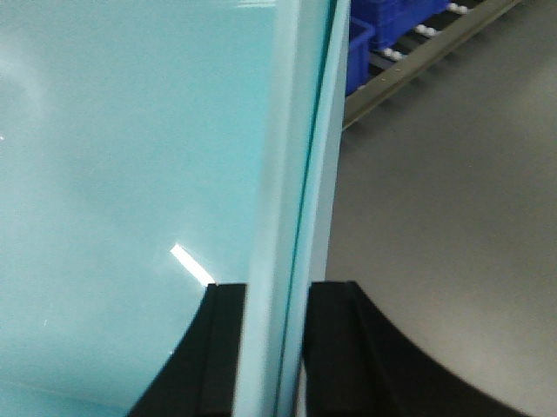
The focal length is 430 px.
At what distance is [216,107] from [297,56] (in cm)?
12.3

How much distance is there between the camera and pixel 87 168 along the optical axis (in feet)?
0.693

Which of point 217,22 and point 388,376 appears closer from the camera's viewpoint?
point 388,376

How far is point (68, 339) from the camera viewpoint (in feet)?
0.693

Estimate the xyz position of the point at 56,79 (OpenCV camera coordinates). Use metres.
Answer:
(-0.107, -0.056, 0.210)

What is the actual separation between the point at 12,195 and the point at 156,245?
7.5 cm

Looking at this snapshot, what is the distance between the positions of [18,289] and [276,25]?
19.4 centimetres

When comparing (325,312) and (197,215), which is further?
(197,215)

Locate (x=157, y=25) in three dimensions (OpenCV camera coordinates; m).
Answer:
(-0.056, -0.080, 0.204)

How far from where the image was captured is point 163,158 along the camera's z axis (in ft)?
0.693

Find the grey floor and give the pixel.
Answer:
(452, 218)

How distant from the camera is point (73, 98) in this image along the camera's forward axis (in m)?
0.211

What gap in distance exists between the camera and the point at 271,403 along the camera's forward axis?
86 millimetres

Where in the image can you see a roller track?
(418, 39)

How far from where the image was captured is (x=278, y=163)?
9.2cm

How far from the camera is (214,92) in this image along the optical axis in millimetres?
209

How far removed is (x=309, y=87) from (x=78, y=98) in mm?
152

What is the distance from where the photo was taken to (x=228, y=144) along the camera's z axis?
0.689ft
